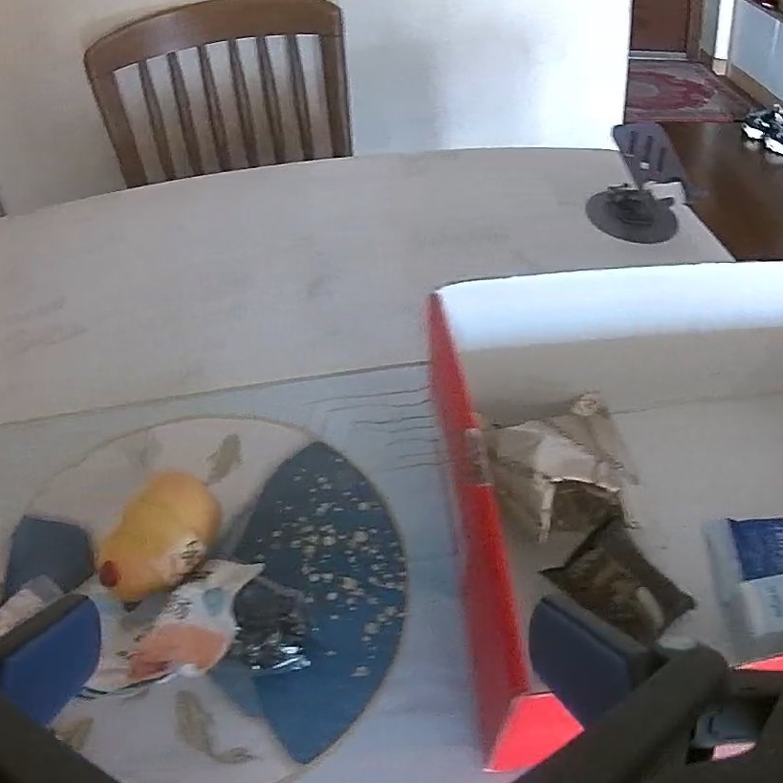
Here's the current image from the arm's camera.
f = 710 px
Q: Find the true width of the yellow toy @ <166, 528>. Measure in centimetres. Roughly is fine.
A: 5 centimetres.
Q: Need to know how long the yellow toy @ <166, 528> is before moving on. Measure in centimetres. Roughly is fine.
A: 7 centimetres.
